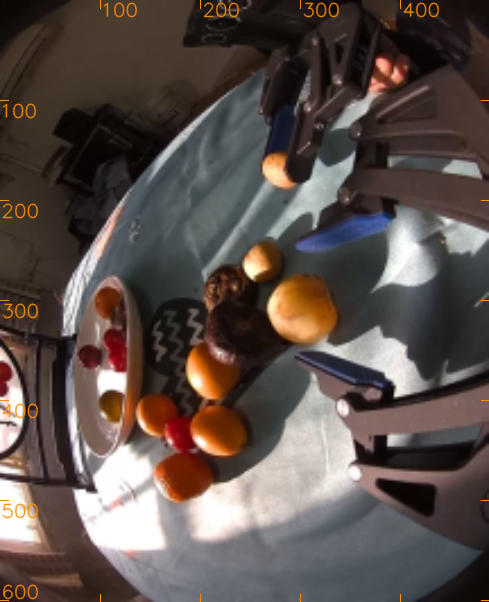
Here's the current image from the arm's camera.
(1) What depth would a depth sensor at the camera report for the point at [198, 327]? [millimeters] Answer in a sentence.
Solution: The distance between the lens and the point at [198, 327] is 203 millimeters.
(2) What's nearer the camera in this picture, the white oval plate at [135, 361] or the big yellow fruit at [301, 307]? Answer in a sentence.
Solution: Of the big yellow fruit at [301, 307] and the white oval plate at [135, 361], the one nearer the lens is the big yellow fruit.
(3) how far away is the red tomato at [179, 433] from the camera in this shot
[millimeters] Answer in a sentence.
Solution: The camera sees the red tomato at [179, 433] at a depth of 154 millimeters.
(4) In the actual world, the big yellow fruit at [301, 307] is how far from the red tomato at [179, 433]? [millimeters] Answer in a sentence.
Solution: The Euclidean distance from the big yellow fruit at [301, 307] to the red tomato at [179, 433] measures 132 millimeters.
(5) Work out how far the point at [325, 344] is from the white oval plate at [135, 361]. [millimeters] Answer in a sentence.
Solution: The actual distance between the point at [325, 344] and the white oval plate at [135, 361] is close to 171 millimeters.
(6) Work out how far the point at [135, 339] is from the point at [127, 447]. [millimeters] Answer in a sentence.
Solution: The estimated distance from the point at [127, 447] to the point at [135, 339] is 153 millimeters.
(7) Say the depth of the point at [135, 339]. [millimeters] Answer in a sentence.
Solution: Relative to the camera, the point at [135, 339] sits at a depth of 212 millimeters.
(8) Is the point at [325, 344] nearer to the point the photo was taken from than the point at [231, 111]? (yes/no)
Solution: yes
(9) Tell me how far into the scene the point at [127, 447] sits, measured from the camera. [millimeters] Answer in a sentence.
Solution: The camera is separated from the point at [127, 447] by 224 millimeters.
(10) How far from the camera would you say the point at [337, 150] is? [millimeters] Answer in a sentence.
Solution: The distance between the lens and the point at [337, 150] is 147 millimeters.
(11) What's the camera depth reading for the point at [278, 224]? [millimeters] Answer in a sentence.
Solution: By my estimate, the point at [278, 224] is 174 millimeters from the camera.
